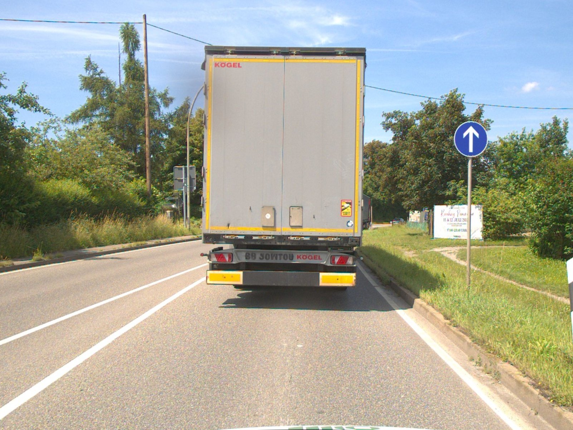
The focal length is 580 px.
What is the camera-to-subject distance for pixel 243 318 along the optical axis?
8.55 m

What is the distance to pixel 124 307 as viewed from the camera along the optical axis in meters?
9.38

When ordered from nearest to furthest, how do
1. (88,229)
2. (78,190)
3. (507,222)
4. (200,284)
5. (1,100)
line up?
(200,284)
(1,100)
(88,229)
(78,190)
(507,222)

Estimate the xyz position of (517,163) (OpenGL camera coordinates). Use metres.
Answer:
(26.26, 5.59, -64.91)

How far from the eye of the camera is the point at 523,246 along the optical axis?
986 inches

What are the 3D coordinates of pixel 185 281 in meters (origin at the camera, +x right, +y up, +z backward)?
(-2.22, -1.40, -12.81)

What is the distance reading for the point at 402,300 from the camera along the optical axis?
10547mm

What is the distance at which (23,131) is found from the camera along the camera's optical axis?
55.6 ft

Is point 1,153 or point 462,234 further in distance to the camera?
point 462,234

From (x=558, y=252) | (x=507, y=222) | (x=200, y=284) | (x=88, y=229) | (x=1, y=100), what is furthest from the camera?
(x=507, y=222)

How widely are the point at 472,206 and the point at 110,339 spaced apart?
26.2 m

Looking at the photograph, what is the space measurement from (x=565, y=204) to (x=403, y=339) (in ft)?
45.4

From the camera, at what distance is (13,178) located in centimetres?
1940

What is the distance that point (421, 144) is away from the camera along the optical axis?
3523 cm

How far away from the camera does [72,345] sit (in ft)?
21.8

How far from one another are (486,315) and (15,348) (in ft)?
18.5

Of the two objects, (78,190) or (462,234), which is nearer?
(78,190)

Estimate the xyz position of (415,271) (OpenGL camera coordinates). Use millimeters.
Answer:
(2813, -1169, -12545)

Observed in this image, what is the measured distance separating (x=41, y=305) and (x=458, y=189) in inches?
1040

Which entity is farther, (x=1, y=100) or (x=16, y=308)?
(x=1, y=100)

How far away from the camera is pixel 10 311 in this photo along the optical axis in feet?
28.9

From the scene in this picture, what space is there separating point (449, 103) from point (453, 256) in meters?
14.9

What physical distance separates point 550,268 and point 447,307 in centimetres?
1074
